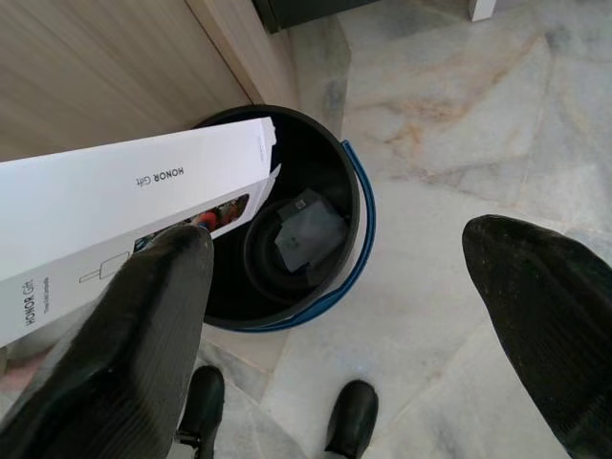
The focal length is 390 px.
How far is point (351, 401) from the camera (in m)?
0.634
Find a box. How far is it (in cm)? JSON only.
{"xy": [123, 195], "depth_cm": 26.8}
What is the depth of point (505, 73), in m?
0.721
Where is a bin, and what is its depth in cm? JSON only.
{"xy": [356, 191], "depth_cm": 45.9}
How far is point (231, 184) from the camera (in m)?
0.364
